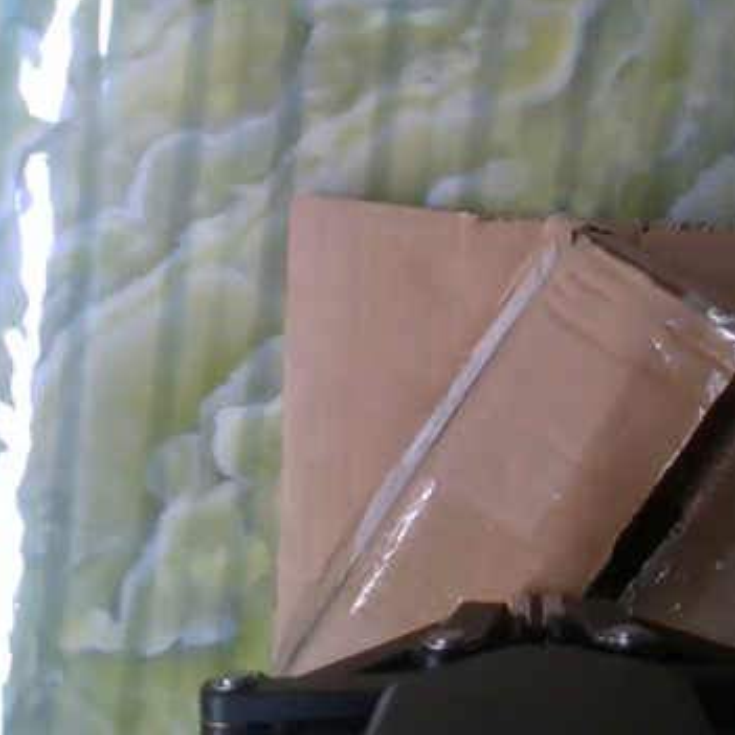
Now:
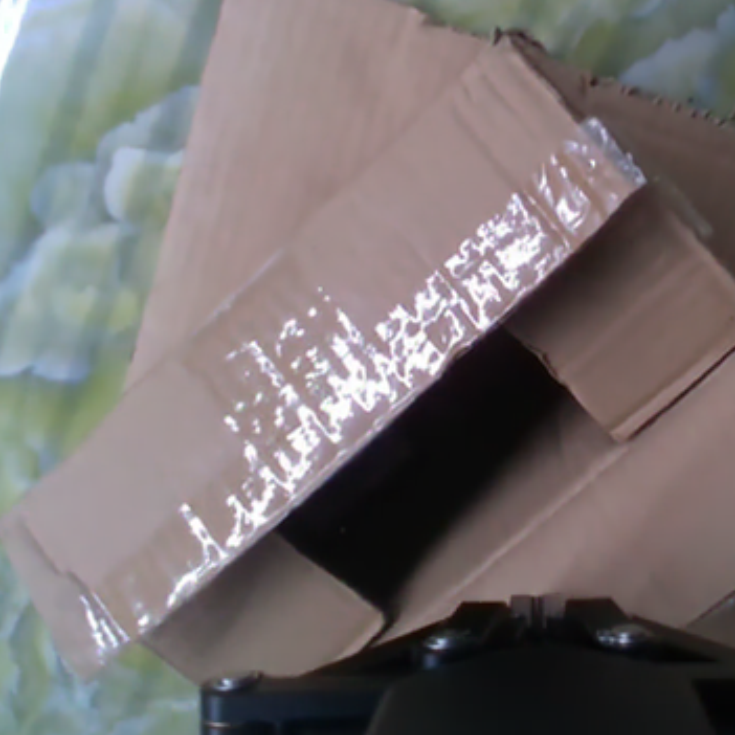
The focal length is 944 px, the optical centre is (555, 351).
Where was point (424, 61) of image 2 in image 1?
[482, 254]
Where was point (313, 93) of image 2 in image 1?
[388, 311]
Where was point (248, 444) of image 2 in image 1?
hidden
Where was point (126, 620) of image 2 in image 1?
out of view
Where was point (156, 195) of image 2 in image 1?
[263, 444]
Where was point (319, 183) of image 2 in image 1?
[413, 391]
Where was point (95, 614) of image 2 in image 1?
out of view
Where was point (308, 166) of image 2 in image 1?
[400, 379]
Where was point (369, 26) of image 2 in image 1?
[425, 237]
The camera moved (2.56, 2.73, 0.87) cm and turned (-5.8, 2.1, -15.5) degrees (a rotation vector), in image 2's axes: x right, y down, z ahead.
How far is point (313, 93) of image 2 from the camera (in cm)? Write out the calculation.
Same point in image 1: (388, 311)
Lens distortion: small
Without the rotation = (388, 311) rotated by (5.8, -2.1, 15.5) degrees = (380, 166)
Shift in y = 166 - 93 = 73 px
Pixels from centre = 166 - 351 = -185 px
Depth = (focal length × move down - pixels from centre × move ahead) / shift = (944 × 2.73 - (-185) × 0.87) / 73 = (2577.12 - (-160.95)) / 73 = 2738.07 / 73 = 37.5 cm
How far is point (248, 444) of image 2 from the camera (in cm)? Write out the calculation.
Same point in image 1: hidden, so can't triangulate
Depth by eye ≈ 25.1 cm
